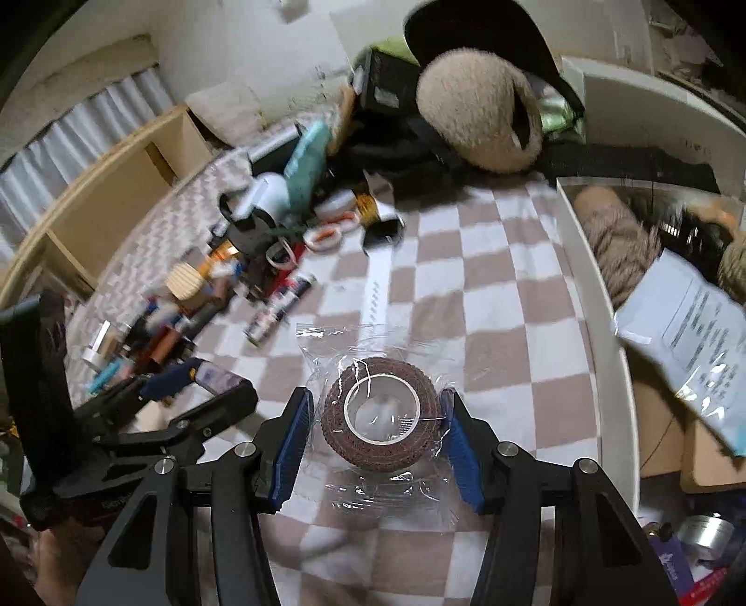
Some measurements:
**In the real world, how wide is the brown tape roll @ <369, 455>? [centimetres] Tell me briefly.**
A grasp on the brown tape roll @ <369, 455> requires a jaw opening of about 4.3 centimetres.

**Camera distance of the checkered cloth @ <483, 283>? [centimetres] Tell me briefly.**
The checkered cloth @ <483, 283> has a depth from the camera of 19.2 centimetres.

